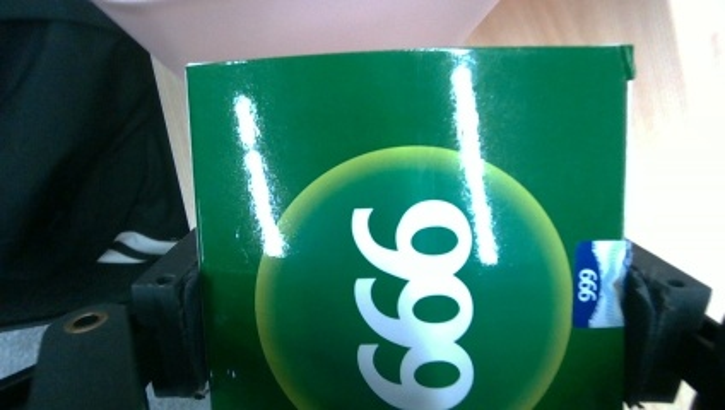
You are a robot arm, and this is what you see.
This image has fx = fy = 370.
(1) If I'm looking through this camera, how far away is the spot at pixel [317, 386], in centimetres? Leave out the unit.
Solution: 7.0
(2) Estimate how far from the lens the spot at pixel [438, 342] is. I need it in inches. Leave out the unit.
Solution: 2.7
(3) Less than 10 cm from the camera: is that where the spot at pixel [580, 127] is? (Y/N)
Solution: Y
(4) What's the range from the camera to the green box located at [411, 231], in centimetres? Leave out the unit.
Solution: 6.6
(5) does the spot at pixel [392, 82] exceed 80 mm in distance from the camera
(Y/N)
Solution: N
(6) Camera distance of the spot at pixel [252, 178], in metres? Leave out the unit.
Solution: 0.067
